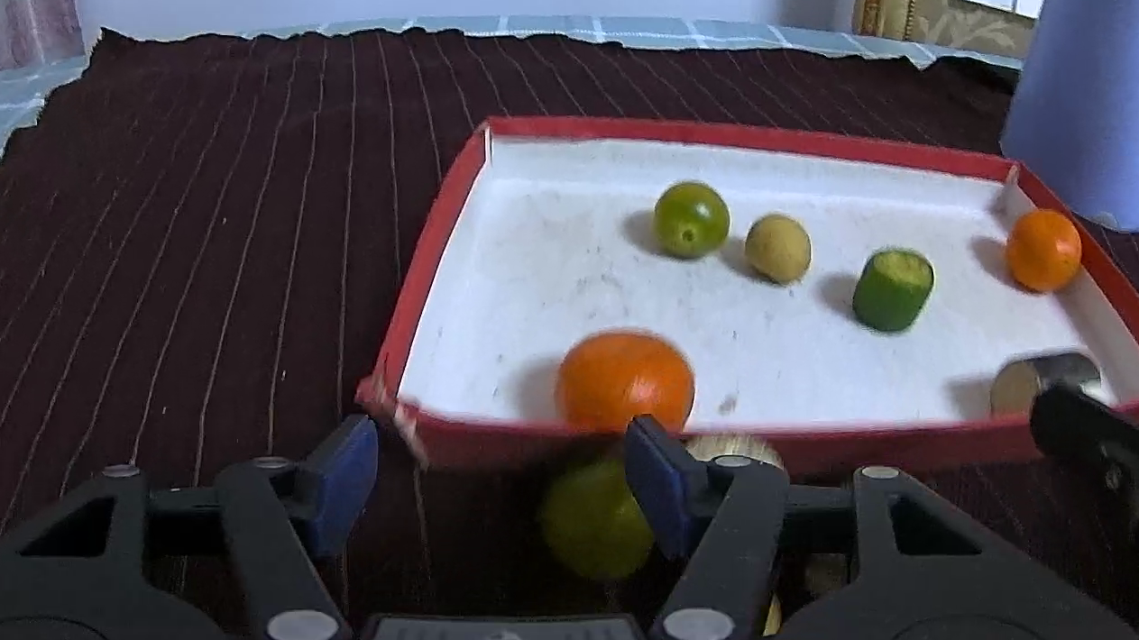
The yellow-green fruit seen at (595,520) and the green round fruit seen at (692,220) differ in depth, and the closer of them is the yellow-green fruit.
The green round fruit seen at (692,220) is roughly 3.4 centimeters across.
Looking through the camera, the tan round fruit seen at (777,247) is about 26.3 centimeters away.
